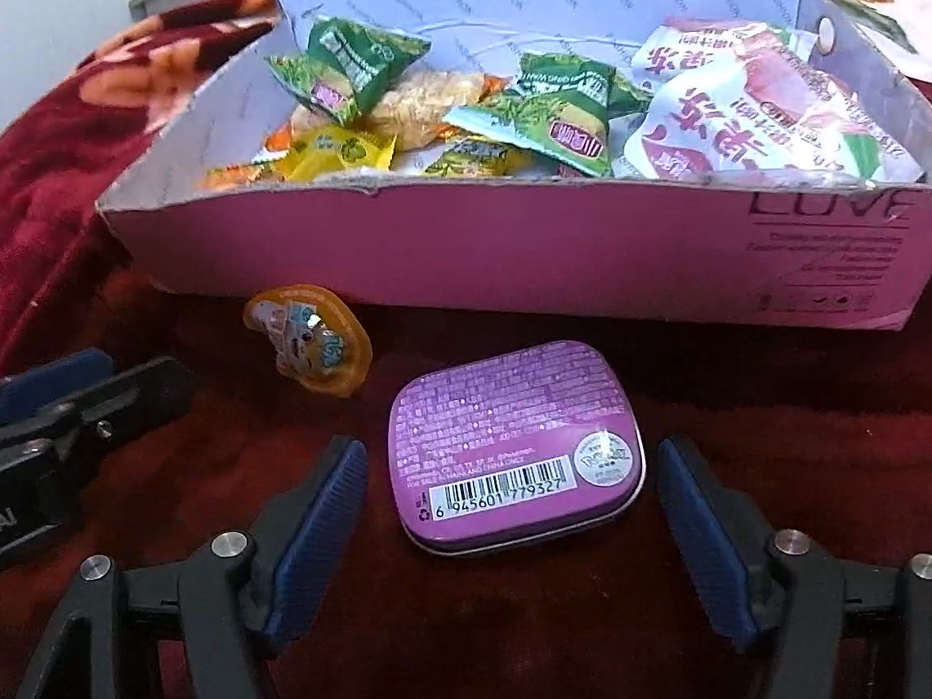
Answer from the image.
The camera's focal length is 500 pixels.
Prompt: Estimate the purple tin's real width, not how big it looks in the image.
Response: 57 mm.

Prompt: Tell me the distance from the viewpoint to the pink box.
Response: 118 mm.

